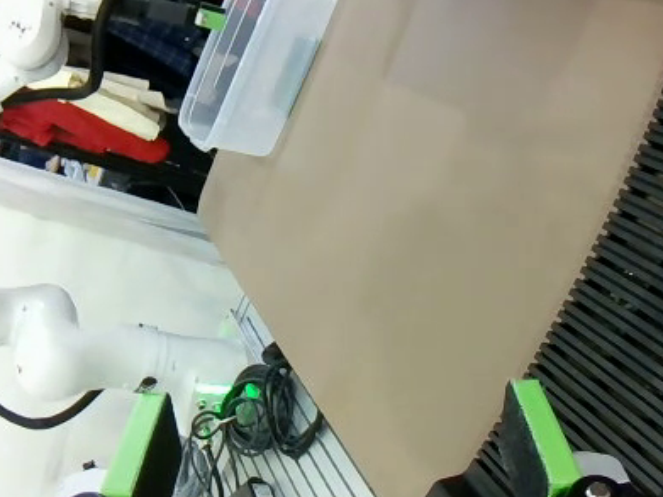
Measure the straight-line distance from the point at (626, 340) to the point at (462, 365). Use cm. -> Estimated: 15.7 cm.
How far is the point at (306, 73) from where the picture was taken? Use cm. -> Somewhere near 82.5 cm.
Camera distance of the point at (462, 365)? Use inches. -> Its depth is about 18.3 in.
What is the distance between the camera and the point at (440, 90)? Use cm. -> Maybe 57.4 cm.
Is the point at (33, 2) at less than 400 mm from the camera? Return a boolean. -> false
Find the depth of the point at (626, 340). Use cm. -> 32.9 cm.
